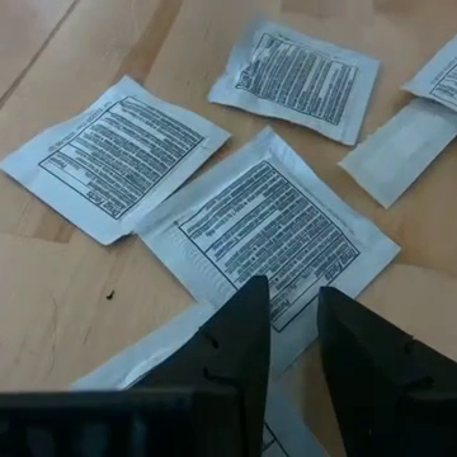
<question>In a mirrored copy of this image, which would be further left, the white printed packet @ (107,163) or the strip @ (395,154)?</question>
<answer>The strip</answer>
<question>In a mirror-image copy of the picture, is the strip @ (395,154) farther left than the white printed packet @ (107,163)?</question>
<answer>Yes</answer>
